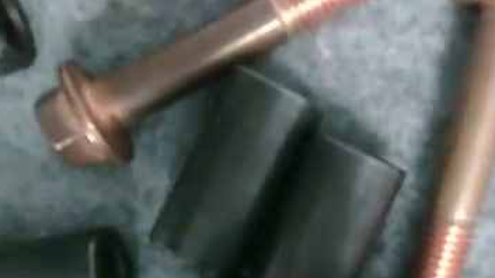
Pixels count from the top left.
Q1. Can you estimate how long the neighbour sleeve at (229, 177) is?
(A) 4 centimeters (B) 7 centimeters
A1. (A)

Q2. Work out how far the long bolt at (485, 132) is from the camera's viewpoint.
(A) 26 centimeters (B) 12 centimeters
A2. (B)

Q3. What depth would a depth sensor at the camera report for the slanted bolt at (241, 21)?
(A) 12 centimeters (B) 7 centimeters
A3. (A)

